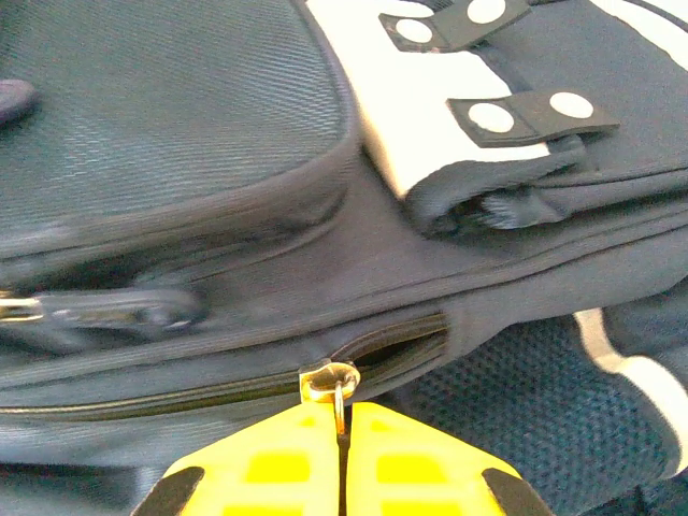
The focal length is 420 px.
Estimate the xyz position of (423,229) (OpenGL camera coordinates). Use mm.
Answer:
(22, 9, -116)

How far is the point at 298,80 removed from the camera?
11.5cm

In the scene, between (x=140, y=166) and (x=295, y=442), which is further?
(x=140, y=166)

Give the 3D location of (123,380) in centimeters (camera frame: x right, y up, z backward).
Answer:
(-5.1, -2.8, -9.8)

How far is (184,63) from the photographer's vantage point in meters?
0.12

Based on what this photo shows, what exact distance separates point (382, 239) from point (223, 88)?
0.06 meters

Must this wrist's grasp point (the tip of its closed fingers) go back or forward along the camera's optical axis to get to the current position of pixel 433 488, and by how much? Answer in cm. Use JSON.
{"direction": "back", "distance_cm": 3.3}

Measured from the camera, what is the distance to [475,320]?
4.39 inches

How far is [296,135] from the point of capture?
0.10 meters

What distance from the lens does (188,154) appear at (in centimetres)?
10.2

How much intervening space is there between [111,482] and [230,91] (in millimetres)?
108

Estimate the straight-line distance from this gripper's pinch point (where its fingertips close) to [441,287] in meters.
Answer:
0.04

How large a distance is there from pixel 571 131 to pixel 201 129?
0.363ft

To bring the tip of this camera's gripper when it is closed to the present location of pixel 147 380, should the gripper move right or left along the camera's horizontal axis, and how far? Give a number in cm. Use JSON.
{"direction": "left", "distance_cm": 4.7}

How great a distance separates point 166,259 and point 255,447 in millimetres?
48

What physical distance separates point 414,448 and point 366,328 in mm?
39

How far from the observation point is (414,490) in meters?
0.06

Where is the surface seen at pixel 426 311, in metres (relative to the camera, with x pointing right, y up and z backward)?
(0.021, -0.013, -0.110)

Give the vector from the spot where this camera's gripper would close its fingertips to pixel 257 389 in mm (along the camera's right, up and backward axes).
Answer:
(-22, 5, -10)

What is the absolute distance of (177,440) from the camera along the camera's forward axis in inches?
4.05

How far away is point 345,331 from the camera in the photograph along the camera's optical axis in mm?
106

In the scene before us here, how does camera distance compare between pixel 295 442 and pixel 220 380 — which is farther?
pixel 220 380

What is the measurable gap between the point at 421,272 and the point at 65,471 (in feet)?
0.35

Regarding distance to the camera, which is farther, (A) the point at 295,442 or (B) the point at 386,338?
(B) the point at 386,338

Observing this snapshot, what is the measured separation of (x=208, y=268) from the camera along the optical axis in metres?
0.10
